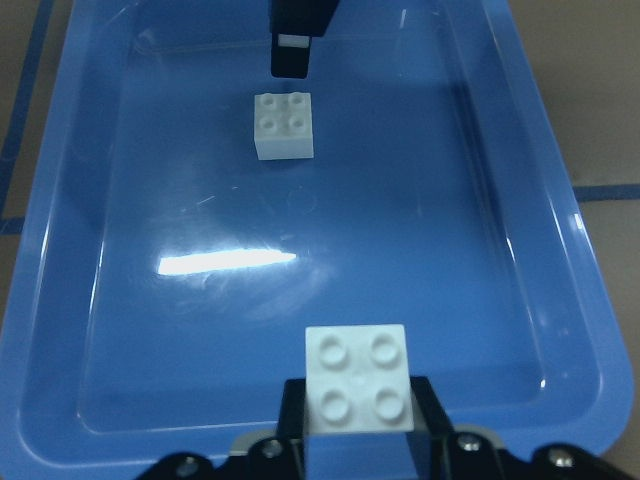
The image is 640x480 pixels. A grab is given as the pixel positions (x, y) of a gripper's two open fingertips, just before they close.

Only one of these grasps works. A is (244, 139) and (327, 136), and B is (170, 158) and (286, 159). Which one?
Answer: A

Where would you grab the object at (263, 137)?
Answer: [[240, 136], [331, 132]]

